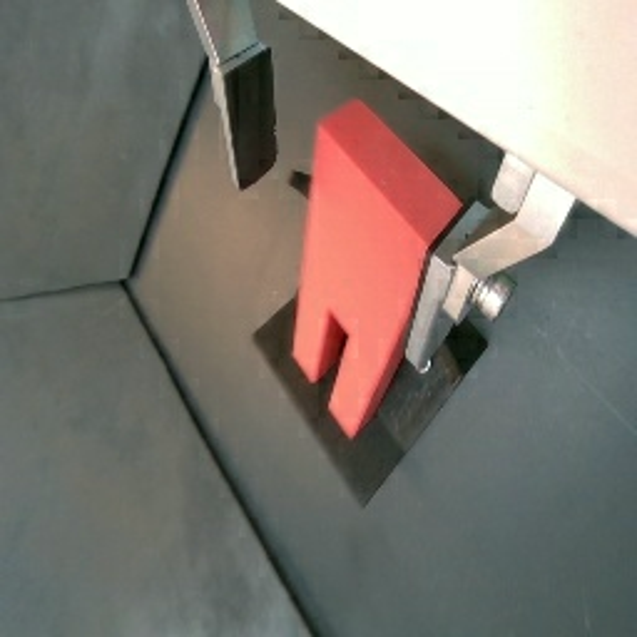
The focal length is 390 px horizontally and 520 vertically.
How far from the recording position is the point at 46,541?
34.0 centimetres

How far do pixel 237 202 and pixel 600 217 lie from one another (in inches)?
10.05

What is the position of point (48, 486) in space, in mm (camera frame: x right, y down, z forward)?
(-243, 117, 356)

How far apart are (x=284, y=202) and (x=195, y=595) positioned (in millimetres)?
257

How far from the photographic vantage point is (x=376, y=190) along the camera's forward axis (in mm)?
145

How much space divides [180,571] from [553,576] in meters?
0.280

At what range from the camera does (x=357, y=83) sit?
26.8 cm

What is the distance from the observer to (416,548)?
27.1cm

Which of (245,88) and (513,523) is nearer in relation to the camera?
(245,88)

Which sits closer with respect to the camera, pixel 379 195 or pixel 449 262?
pixel 449 262

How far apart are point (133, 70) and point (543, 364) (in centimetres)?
35.8

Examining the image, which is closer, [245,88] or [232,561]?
[245,88]

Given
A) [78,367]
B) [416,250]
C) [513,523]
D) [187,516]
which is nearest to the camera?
[416,250]

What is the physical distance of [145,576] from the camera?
0.330 m

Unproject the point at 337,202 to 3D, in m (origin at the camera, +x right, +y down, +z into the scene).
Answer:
(0.011, -0.038, 0.168)

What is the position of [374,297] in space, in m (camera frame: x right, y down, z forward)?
(0.028, -0.007, 0.175)

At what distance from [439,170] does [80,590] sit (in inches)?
14.88

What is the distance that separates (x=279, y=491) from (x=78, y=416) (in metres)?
0.210

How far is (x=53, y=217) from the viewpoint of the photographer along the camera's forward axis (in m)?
0.387

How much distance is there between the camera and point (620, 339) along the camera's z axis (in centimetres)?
20.1

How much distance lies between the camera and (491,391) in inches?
9.32

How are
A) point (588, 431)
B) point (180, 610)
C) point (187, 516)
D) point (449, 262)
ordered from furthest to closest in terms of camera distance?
point (187, 516)
point (180, 610)
point (588, 431)
point (449, 262)

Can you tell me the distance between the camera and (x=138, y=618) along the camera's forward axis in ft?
1.049
